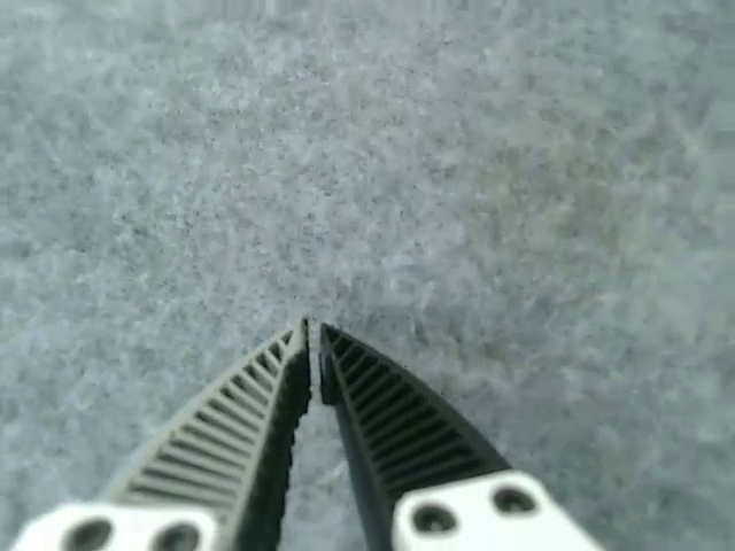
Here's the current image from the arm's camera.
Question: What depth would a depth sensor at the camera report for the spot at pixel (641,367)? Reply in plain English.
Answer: From the viewpoint of this photo, the spot at pixel (641,367) is 145 millimetres away.

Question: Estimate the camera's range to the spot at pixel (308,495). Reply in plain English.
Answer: The picture puts the spot at pixel (308,495) at a depth of 140 millimetres.

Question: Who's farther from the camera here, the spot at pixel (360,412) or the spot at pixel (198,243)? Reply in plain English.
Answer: As for the spot at pixel (360,412) and the spot at pixel (198,243), the farther away is the spot at pixel (198,243).

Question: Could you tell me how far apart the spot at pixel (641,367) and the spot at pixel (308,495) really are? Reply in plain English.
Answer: A string stretched from the spot at pixel (641,367) to the spot at pixel (308,495) would measure 98 millimetres.

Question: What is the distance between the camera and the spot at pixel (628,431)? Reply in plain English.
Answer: The spot at pixel (628,431) has a depth from the camera of 143 millimetres.

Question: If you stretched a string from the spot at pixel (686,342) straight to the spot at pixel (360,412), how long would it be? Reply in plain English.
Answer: The Euclidean distance from the spot at pixel (686,342) to the spot at pixel (360,412) measures 102 millimetres.

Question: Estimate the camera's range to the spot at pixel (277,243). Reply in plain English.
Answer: The distance between the lens and the spot at pixel (277,243) is 149 millimetres.

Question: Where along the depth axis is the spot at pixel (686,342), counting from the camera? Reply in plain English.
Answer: As far as I can tell, the spot at pixel (686,342) is 145 millimetres from the camera.

